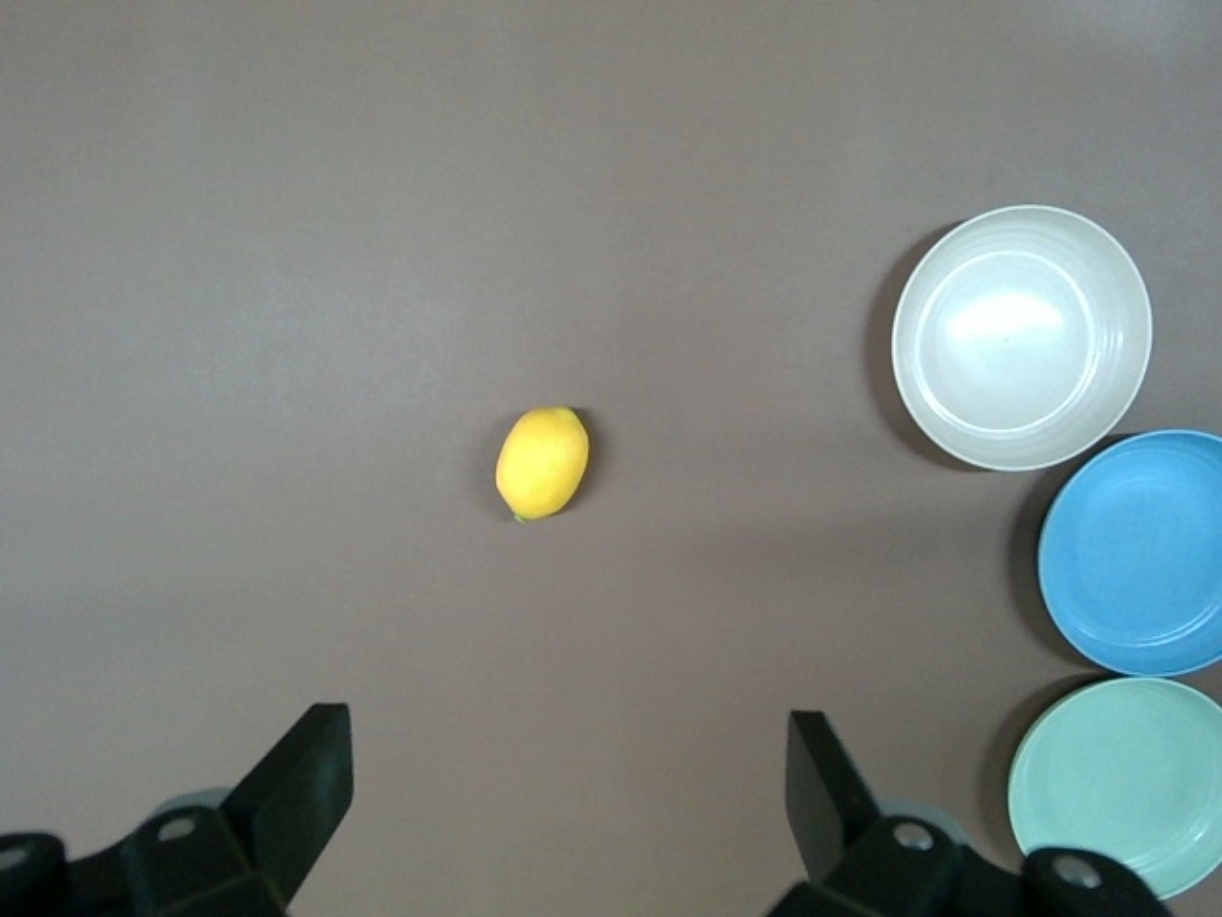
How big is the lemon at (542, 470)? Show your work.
Actual size ≈ 8.0 cm
Edge pixels: (542, 407), (542, 516)
Apparent size = 516 − 407 = 109 px
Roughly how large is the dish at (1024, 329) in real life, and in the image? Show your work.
Actual size ≈ 19.7 cm
Edge pixels: (1021, 207), (1021, 469)
Apparent size = 469 − 207 = 262 px
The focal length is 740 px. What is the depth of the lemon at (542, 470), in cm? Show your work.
Depth = focal length × actual size ÷ apparent size = 740 × 8.0 ÷ 109 = 54.3 cm
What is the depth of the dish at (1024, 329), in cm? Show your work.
Depth = focal length × actual size ÷ apparent size = 740 × 19.7 ÷ 262 = 55.6 cm
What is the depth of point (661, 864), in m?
0.626
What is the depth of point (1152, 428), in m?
0.586
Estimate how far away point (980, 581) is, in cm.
60.0
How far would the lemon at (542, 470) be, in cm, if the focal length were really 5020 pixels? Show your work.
Depth = focal length × actual size ÷ apparent size = 5020 × 8.0 ÷ 109 = 368.4 cm
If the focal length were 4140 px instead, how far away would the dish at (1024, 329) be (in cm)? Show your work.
Depth = focal length × actual size ÷ apparent size = 4140 × 19.7 ÷ 262 = 311.3 cm
